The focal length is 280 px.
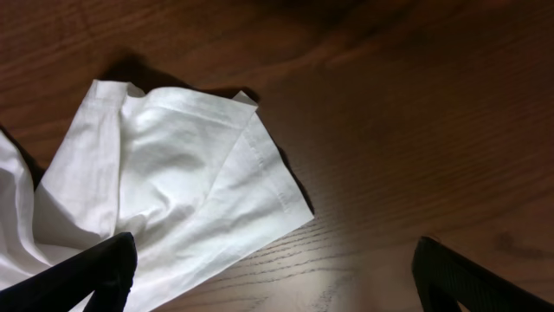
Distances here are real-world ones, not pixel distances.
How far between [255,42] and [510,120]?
8.22 inches

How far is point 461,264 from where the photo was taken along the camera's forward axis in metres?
0.073

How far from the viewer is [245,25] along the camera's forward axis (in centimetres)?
21.3

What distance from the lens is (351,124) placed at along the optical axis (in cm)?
22.5

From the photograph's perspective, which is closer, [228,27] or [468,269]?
[468,269]

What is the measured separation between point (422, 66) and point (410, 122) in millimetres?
43

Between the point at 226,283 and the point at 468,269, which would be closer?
the point at 468,269

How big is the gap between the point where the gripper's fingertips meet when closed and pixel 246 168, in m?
0.143

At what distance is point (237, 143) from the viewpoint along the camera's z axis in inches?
9.07

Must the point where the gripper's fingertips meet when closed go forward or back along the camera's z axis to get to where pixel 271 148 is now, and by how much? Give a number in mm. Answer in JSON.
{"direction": "forward", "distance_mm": 136}

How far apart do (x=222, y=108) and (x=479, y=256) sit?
10.04 inches

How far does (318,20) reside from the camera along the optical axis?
0.690 feet

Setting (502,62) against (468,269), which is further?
(502,62)

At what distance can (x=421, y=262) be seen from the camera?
0.299ft

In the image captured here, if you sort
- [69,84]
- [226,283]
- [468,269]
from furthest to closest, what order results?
[226,283]
[69,84]
[468,269]

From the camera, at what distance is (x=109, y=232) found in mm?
231

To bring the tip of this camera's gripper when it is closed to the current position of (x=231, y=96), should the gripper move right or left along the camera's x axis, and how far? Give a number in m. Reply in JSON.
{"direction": "left", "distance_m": 0.034}

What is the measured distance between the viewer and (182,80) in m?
0.224

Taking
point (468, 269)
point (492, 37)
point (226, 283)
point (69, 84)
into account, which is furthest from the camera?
point (226, 283)

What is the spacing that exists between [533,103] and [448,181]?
85 millimetres

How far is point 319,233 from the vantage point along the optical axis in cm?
24.7

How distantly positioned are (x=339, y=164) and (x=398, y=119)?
58 mm

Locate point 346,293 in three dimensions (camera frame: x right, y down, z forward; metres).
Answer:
(0.067, 0.128, 0.258)

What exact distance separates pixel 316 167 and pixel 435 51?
0.416 ft

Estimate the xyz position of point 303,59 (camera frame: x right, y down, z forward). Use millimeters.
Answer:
(22, -74, 217)

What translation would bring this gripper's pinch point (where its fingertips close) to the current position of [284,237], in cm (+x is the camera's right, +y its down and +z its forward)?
(0.9, 3.9, 15.5)

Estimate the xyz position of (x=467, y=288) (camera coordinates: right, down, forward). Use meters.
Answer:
(0.049, 0.033, 0.070)
